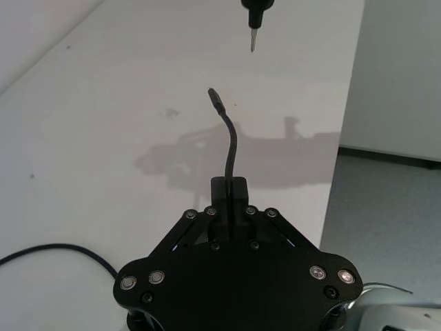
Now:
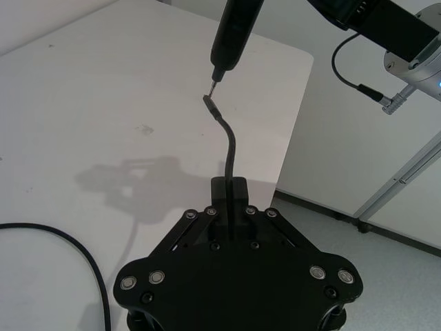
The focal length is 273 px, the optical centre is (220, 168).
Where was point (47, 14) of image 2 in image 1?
[59, 15]
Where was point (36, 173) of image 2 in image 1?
[63, 185]
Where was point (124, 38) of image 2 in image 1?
[138, 17]
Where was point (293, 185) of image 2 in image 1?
[366, 138]
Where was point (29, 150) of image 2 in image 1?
[55, 162]
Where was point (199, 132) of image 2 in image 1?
[231, 103]
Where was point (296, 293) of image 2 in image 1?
on the gripper
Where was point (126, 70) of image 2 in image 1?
[143, 51]
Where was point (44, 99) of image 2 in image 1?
[66, 104]
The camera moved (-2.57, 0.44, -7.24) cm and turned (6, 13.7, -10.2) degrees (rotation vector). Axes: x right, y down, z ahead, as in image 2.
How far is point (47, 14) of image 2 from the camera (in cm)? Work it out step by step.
Match in image 1: (59, 15)
Lens distortion: small
With the camera's turn undone = (59, 15) rotated by (-6, -13.7, 10.2) degrees = (3, -7)
Shift in x = 3 - 47 = -44 px
Pixels from centre = 3 - 220 = -217 px
Depth = (focal length × move right - pixels from centre × move ahead) / shift = (273 × (-2.57) - (-217) × (-7.24)) / (-44) = (-701.61 - 1571.08) / (-44) = -2272.69 / (-44) = 51.7 cm
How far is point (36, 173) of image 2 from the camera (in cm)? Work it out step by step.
Match in image 1: (63, 185)
Lens distortion: small
With the camera's turn undone = (63, 185) rotated by (-6, -13.7, 10.2) degrees = (-45, 180)
Shift in x = -45 - 36 = -81 px
Pixels from centre = -45 - 220 = -265 px
Depth = (focal length × move right - pixels from centre × move ahead) / shift = (273 × (-2.57) - (-265) × (-7.24)) / (-81) = (-701.61 - 1918.6) / (-81) = -2620.21 / (-81) = 32.3 cm
